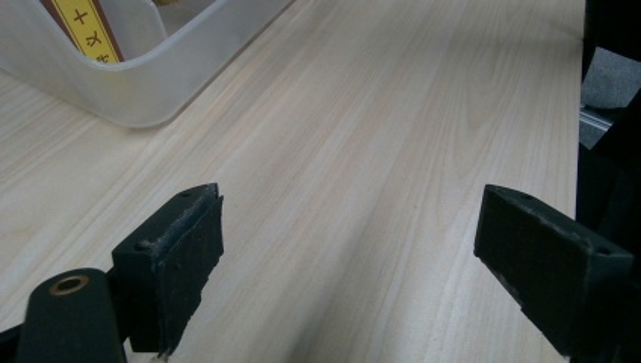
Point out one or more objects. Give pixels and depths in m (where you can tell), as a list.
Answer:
- yellow label (86, 29): 0.146 m
- clear plastic bin (142, 83)

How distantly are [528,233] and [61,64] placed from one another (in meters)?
0.18

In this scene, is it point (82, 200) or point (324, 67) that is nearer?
point (82, 200)

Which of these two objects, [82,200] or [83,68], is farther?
[82,200]

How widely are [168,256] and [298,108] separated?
15.2 centimetres

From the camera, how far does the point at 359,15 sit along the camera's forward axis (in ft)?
0.87

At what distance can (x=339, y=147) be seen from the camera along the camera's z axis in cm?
19.1

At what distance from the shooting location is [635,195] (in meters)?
0.28

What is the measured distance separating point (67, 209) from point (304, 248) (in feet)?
0.37

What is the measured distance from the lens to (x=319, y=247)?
15.8 centimetres

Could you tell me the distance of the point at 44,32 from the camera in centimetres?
11.9

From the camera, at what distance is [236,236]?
155 mm

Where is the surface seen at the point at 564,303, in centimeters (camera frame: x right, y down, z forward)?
(5.1, 2.5, 6.7)

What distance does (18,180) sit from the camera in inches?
6.17

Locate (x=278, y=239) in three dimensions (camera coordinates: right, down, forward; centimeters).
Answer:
(-1.9, 2.8, 15.7)

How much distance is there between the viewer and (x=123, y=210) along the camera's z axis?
6.11 inches

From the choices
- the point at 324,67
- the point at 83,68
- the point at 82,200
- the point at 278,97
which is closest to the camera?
the point at 83,68

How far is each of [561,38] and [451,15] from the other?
10.1 cm
